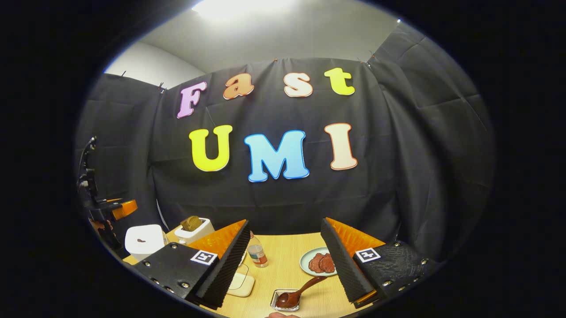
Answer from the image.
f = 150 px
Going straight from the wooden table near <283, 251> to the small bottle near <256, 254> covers 7.2 inches.
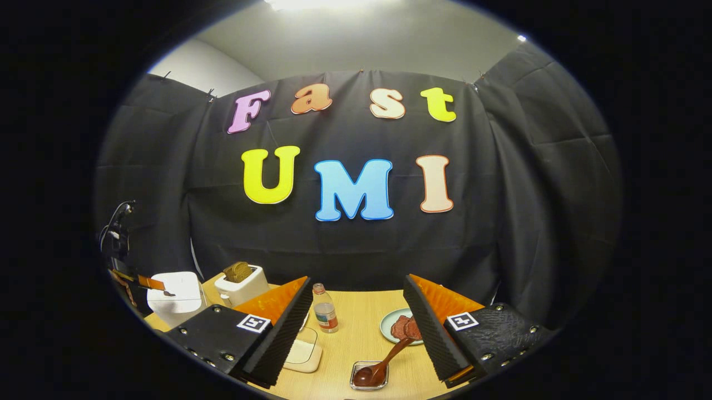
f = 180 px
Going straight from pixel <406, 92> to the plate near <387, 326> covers 50.1 inches.
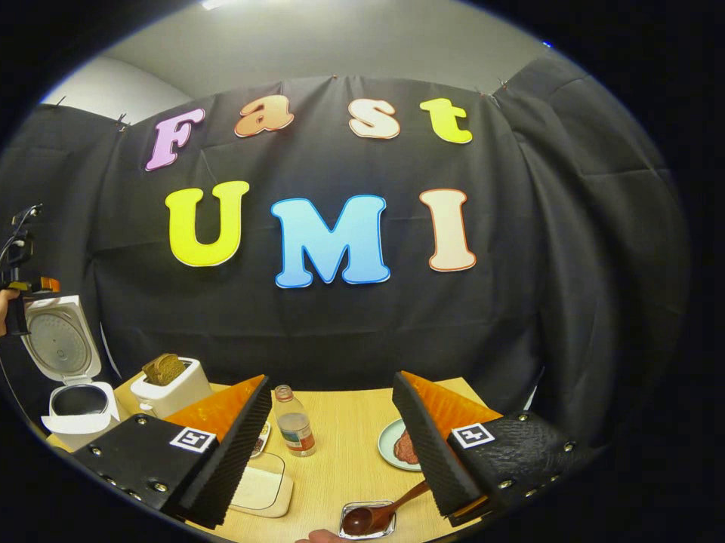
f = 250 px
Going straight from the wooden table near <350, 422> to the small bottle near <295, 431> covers 7.9 inches.
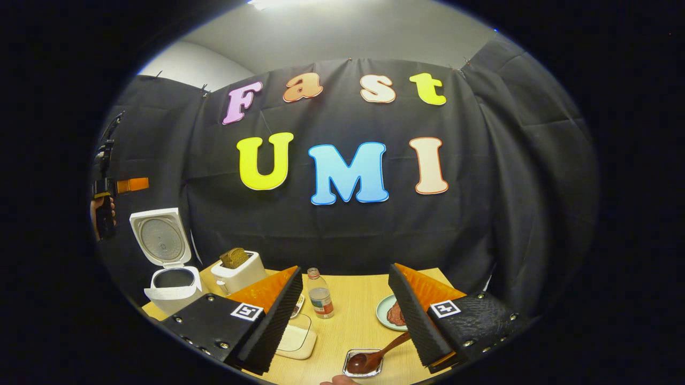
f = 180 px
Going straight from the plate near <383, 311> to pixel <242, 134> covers 44.5 inches.
